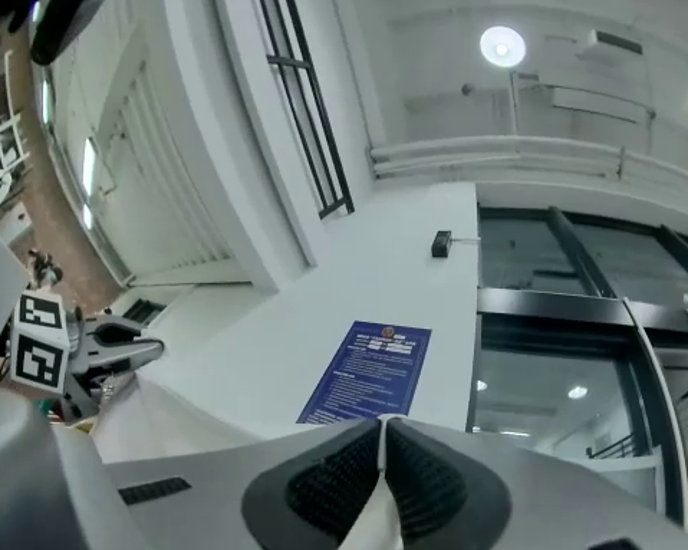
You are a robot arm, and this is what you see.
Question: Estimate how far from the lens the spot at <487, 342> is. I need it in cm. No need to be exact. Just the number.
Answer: 94

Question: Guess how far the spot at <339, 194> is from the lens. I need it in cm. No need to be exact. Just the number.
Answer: 216

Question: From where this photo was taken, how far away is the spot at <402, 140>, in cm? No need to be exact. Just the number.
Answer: 290

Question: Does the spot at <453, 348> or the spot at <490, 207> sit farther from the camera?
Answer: spot at <490, 207>

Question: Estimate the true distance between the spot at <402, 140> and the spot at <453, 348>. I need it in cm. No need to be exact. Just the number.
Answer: 323

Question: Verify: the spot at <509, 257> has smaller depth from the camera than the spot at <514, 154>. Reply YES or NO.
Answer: YES

